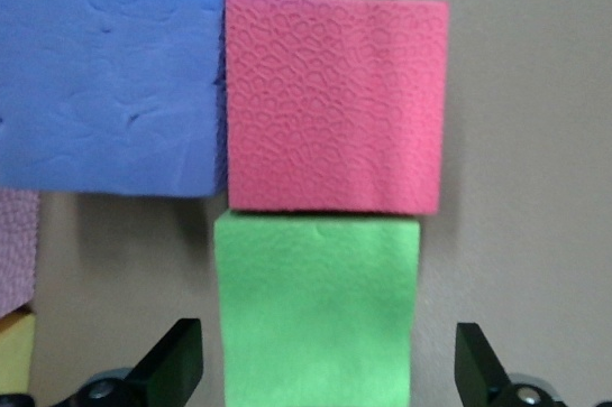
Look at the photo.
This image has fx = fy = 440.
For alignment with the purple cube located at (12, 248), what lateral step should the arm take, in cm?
left 12.0

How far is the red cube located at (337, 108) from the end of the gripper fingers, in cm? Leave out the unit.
9.4

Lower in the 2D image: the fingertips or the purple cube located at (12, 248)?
the fingertips

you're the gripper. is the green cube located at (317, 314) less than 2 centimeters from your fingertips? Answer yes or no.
no

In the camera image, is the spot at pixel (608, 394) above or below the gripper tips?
below

